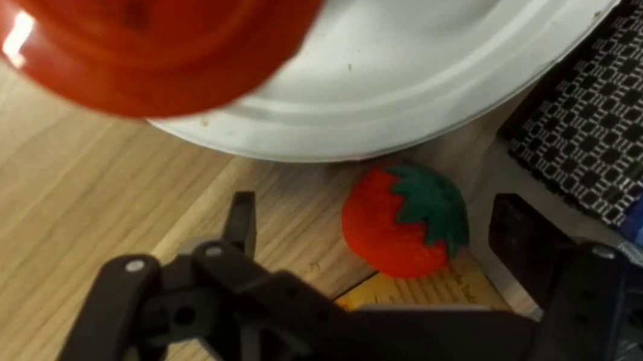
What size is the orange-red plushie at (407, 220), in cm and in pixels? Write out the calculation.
True size ≈ 4.5 cm
Endpoints: (343, 228), (466, 213)
Apparent size = √((466 − 343)² + (228 − 213)²) = 124 px
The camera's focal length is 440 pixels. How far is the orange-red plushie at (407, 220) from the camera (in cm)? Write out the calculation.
Depth = focal length × true size / apparent size = 440 × 4.5 / 124 = 16.0 cm
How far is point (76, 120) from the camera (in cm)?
16.6
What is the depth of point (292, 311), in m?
0.085
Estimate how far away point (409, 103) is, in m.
0.157
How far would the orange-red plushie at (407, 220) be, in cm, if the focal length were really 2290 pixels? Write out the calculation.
Depth = focal length × true size / apparent size = 2290 × 4.5 / 124 = 83.1 cm
